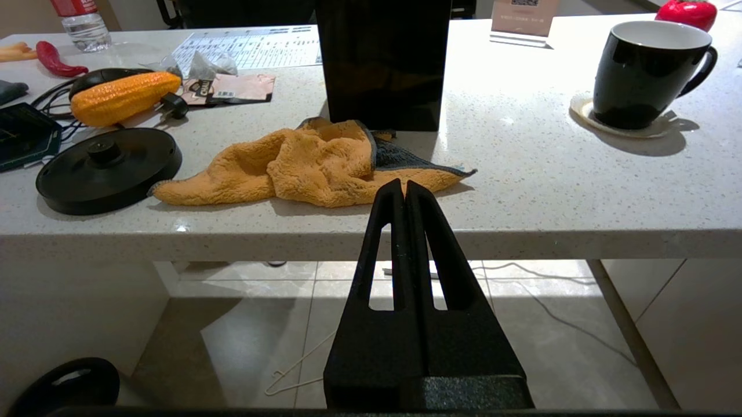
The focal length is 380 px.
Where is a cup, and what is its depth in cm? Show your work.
Location: (643, 75)
Edge pixels: (640, 129), (667, 22)
Span in pixels = √((667 - 640)² + (129 - 22)²) = 110 px
Real span ≈ 11.6 cm
Depth = focal length · real span / span in pixels = 380 · 11.6 / 110 = 40.1 cm
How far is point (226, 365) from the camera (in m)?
1.228
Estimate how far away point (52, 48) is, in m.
0.673
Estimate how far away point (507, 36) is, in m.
0.697
